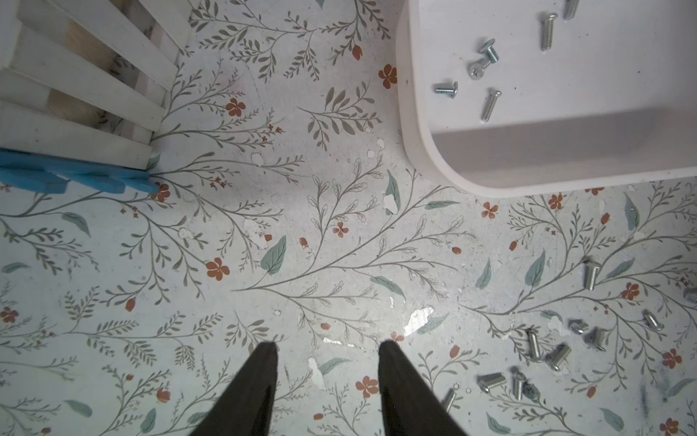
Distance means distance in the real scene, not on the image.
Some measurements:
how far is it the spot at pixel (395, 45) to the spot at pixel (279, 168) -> roughly 5.0 in
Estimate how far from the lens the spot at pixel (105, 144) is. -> Around 6.1 in.
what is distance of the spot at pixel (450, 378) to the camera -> Its depth is about 8.6 in.
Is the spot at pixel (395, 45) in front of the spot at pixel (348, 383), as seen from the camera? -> yes
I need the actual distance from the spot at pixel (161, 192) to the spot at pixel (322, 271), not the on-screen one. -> Around 5.8 in, point to point.
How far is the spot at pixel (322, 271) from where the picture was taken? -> Close to 8.3 in.
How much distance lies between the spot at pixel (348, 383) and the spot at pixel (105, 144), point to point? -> They're about 9.8 in apart.
